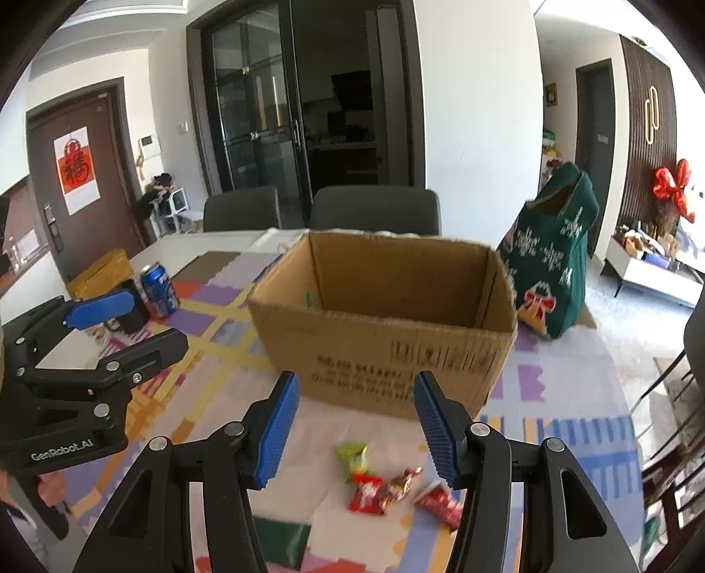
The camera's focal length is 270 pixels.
**Question:** Depth of the cardboard box seen at [388, 325] from the viewer?
**Answer:** 0.188 meters

**Question:** How far away from the viewer does the surface at [291, 463] sit?
**Answer:** 0.239 meters

**Question:** Estimate the distance that separates the cardboard box seen at [388, 325] and the surface at [513, 173].
**Answer:** 1.289 meters

**Question:** Can you tell how far the surface at [518, 348] is from the camera?
**Answer:** 0.330 meters

